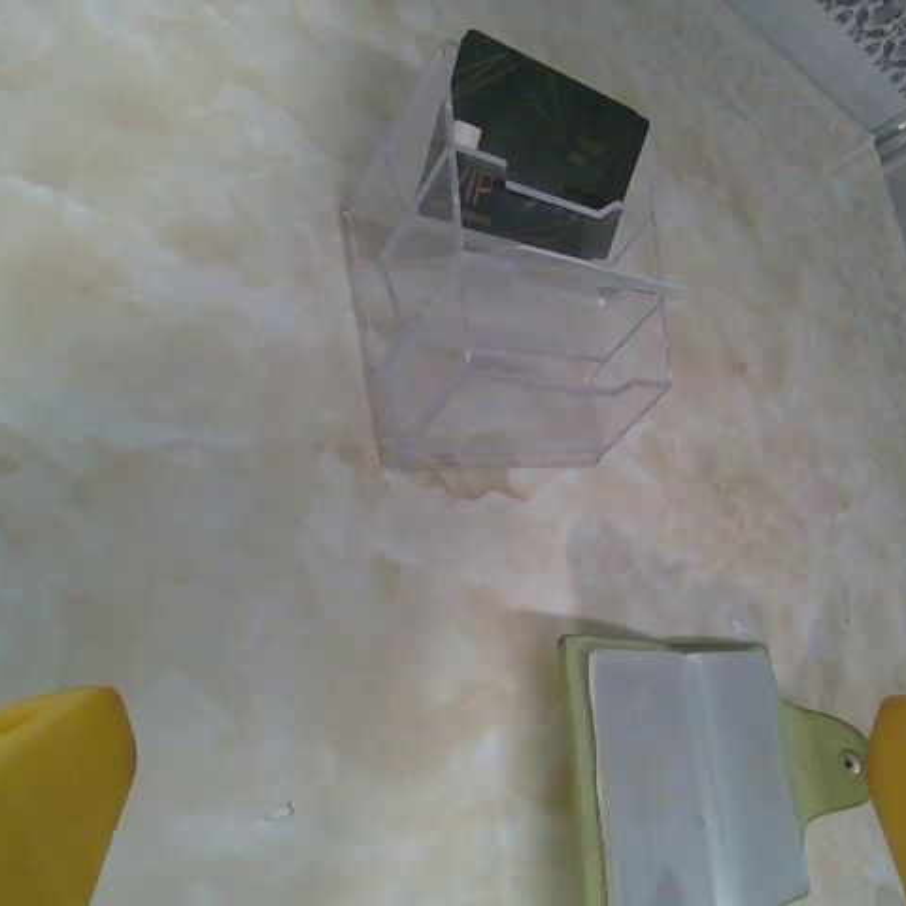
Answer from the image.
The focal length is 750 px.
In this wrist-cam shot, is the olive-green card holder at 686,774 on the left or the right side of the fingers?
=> Right
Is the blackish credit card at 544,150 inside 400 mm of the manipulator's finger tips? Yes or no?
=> Yes
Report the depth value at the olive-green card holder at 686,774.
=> Roughly 268 mm
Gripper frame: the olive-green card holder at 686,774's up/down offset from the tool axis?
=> 149 mm down
